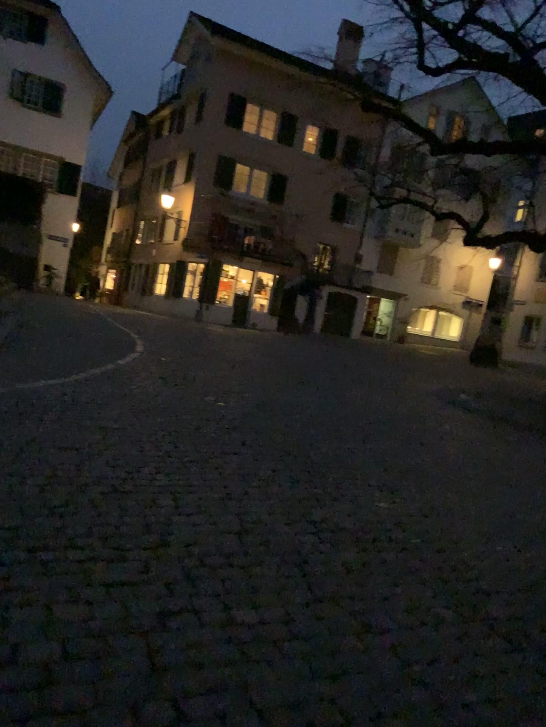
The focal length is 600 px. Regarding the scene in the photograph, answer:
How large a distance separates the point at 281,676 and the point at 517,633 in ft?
4.13

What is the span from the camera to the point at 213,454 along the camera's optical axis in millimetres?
4902

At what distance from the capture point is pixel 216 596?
2588mm

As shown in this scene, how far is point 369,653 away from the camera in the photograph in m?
2.36

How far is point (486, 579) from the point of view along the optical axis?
3336 mm

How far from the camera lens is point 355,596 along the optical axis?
9.32ft

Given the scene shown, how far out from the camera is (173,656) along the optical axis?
2.13 m

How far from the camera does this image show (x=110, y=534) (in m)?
3.02

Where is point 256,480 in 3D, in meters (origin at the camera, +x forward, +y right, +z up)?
(4.41, -0.12, -0.91)

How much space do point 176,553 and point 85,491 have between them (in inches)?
35.2

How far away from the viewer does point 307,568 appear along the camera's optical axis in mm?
3051

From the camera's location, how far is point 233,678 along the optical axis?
2.05m

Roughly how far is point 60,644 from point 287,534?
163 centimetres

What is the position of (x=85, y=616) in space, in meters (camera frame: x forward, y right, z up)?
(2.25, -0.70, -0.98)

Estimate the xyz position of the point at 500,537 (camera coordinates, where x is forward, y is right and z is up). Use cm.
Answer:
(412, 157, -124)
